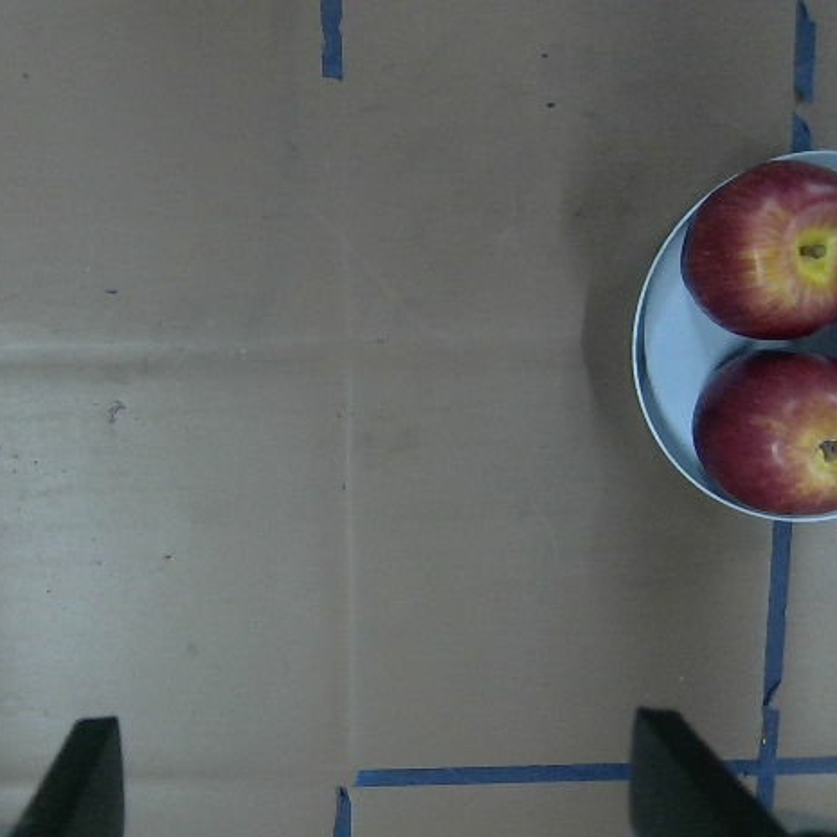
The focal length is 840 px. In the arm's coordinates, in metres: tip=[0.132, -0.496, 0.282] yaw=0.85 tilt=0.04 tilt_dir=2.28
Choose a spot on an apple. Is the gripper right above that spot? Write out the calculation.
Apple: at (783, 242)
Going straight down, the gripper lands at: (331, 504)
Offset right in the image: about 0.196 m
Offset up in the image: about 0.121 m
Image right, in the arm's axes = (cos(yaw), sin(yaw)) = (cos(0.85), sin(0.85)) = (0.660, 0.751)
Image up, in the arm's axes = (-sin(yaw), cos(yaw)) = (-0.751, 0.660)
Move = offset right * image right + offset up * image up = 0.196 * (0.660, 0.751) + 0.121 * (-0.751, 0.660) = (0.038, 0.227) m
Target = tip + move = (0.132, -0.496) + (0.038, 0.227) = (0.170, -0.269) m
Distance to move = sqrt(0.038^2 + 0.227^2) = 0.230 m
Lined up (within 0.02 m)? 0.230 >= 0.02, so no
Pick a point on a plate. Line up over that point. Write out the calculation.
Plate: at (679, 346)
Going straight down, the gripper lands at: (331, 504)
Offset right in the image: about 0.179 m
Offset up in the image: about 0.079 m
Image right, in the arm's axes = (cos(yaw), sin(yaw)) = (cos(0.85), sin(0.85)) = (0.660, 0.751)
Image up, in the arm's axes = (-sin(yaw), cos(yaw)) = (-0.751, 0.660)
Move = offset right * image right + offset up * image up = 0.179 * (0.660, 0.751) + 0.079 * (-0.751, 0.660) = (0.059, 0.187) m
Target = tip + move = (0.132, -0.496) + (0.059, 0.187) = (0.191, -0.309) m
Distance to move = sqrt(0.059^2 + 0.187^2) = 0.196 m
Lined up before moving (within 0.02 m)? 0.196 >= 0.02, so no
